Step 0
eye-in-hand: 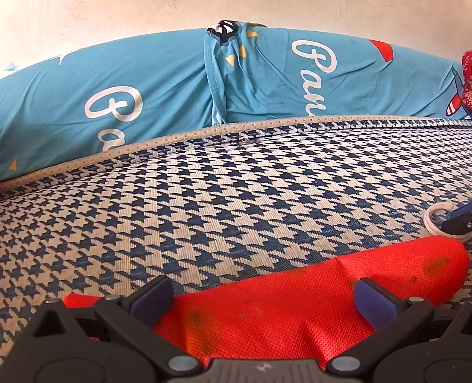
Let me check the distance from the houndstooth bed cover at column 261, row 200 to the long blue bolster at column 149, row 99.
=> 229 millimeters
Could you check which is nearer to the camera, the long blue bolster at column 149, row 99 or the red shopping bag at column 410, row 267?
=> Closer: the red shopping bag
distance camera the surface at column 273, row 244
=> Its depth is about 203 millimeters.
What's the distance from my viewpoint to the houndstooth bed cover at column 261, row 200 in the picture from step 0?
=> 250 millimeters from the camera.
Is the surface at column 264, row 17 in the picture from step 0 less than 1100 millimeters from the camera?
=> Yes.
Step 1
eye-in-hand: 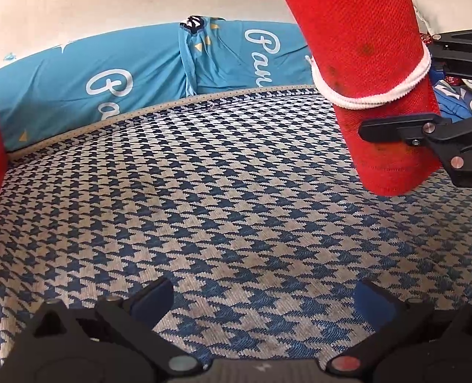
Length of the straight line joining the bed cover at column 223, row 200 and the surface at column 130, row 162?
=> roughly 146 millimeters
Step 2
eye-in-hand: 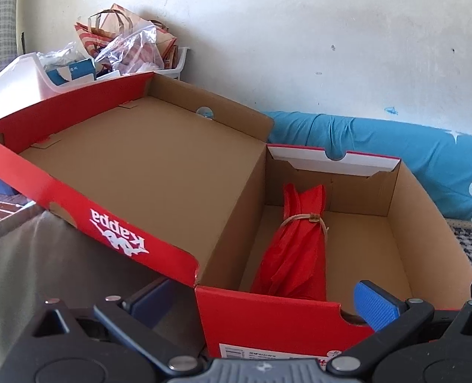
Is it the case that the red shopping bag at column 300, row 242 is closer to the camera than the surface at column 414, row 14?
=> Yes.
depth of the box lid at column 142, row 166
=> 282 millimeters, roughly.
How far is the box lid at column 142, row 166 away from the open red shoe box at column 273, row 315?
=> Close to 198 millimeters.
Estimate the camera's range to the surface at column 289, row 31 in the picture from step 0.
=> About 404 millimeters from the camera.
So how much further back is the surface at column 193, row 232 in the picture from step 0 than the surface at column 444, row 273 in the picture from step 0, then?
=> Close to 93 millimeters.
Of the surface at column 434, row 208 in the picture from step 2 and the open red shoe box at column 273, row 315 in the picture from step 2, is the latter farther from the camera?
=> No.
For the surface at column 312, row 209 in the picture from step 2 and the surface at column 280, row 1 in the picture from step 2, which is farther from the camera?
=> The surface at column 280, row 1 in the picture from step 2 is the more distant one.
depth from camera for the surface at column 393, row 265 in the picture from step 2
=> Maybe 348 millimeters.
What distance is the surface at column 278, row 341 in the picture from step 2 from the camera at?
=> 192 millimeters, roughly.
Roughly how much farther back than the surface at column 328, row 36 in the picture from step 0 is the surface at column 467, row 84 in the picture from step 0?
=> The surface at column 467, row 84 in the picture from step 0 is 75 millimeters farther back.
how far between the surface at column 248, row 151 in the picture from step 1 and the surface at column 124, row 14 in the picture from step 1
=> roughly 427 millimeters
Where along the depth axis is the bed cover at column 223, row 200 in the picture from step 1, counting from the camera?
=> Around 267 millimeters.
